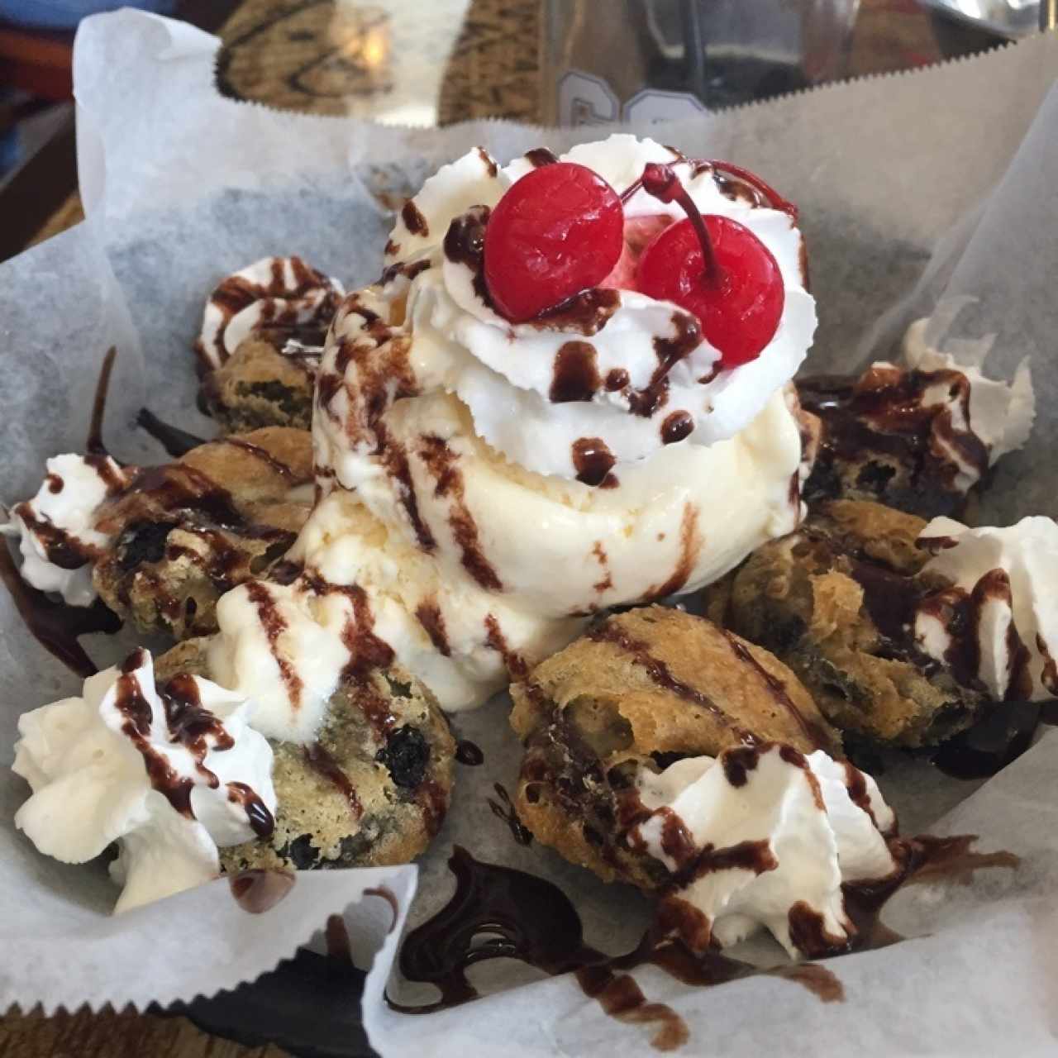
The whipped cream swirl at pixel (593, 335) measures 3 in across.
